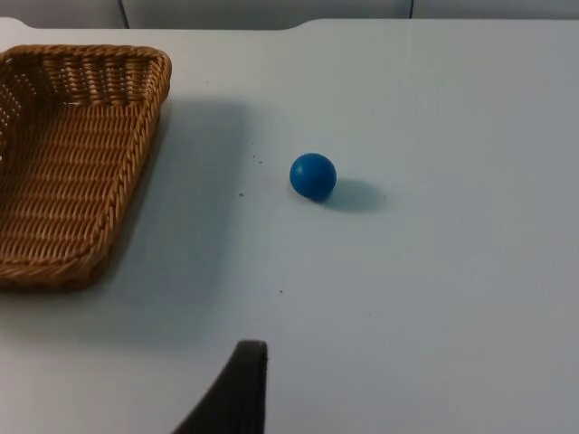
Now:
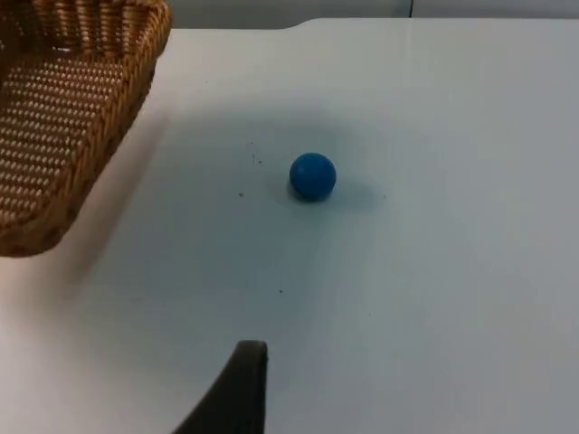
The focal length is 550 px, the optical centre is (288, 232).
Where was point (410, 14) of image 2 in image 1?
[410, 15]
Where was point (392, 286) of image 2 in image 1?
[394, 286]
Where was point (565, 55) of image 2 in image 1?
[566, 56]
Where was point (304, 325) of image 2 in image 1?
[307, 326]
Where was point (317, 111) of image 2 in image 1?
[319, 112]
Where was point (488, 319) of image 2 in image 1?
[491, 319]
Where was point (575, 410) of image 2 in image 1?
[578, 409]
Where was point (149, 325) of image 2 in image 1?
[152, 326]
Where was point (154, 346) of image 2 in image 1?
[157, 347]
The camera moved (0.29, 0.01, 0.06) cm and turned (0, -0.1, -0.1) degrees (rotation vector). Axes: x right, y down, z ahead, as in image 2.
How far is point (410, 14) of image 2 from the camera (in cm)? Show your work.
Match in image 1: (410, 15)
Lens distortion: small
Corrected for the turn = (410, 15) rotated by (0, 0.1, 0.1) degrees = (411, 15)
Shift in x = 411 − 410 = 1 px, too small to triangulate
Depth by eye ≈ 74.8 cm
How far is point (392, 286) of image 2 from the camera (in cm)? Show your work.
Match in image 1: (394, 286)
Lens distortion: small
Corrected for the turn = (394, 286) rotated by (0, 0.1, 0.1) degrees = (395, 286)
Shift in x = 395 − 392 = 3 px, too small to triangulate
Depth by eye ≈ 44.4 cm
